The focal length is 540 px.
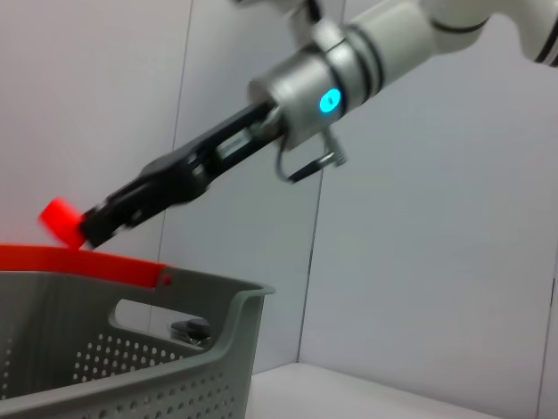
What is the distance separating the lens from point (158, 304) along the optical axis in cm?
46.9

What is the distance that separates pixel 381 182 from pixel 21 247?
615 mm

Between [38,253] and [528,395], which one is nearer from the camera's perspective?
[38,253]

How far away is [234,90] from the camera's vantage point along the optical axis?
74.4 cm

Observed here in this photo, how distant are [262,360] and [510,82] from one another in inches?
23.22

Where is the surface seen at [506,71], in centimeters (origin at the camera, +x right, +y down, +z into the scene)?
(35.9, -21.8, 87.0)

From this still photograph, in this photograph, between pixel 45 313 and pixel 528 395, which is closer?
pixel 45 313

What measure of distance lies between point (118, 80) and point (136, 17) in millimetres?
75

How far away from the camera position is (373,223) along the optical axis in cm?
93.6

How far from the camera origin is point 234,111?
74.8 cm

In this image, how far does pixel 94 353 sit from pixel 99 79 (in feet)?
0.887

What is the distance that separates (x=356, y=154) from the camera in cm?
96.0

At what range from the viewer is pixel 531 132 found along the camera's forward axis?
84.8 centimetres

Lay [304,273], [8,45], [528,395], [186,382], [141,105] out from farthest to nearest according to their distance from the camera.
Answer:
[304,273] > [528,395] > [141,105] > [8,45] > [186,382]

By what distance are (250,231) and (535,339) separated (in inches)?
17.91

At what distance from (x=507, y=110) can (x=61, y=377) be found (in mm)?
736

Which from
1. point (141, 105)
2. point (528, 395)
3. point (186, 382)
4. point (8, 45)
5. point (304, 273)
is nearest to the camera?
point (186, 382)

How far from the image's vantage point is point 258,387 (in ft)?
2.627

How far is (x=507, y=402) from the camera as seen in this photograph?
0.829 meters

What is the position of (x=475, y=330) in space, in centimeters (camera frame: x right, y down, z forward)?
(30.7, 18.9, 85.7)

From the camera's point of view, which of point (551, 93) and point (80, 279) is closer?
point (80, 279)

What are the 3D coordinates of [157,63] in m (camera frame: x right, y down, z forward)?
(-0.138, -0.166, 0.620)

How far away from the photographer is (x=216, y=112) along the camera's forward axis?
715 millimetres
